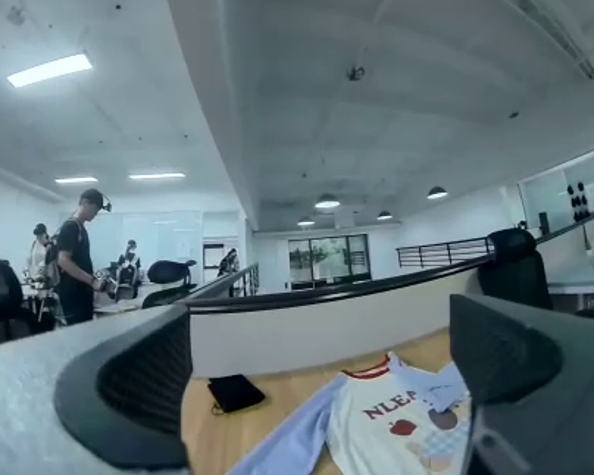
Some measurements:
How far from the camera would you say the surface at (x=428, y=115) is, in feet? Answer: ~11.0 ft
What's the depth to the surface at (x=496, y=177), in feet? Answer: ~13.4 ft
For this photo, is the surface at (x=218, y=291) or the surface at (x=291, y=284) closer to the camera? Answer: the surface at (x=218, y=291)
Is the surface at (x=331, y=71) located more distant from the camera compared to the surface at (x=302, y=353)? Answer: yep
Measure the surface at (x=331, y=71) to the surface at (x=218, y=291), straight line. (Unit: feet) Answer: ~9.7 ft
